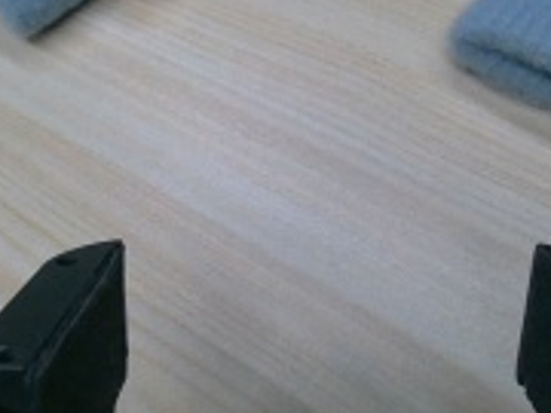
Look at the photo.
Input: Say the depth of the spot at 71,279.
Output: 8.4 cm from the camera.
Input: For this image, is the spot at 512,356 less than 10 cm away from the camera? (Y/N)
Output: N
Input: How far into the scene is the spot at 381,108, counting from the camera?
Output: Roughly 15.7 cm.
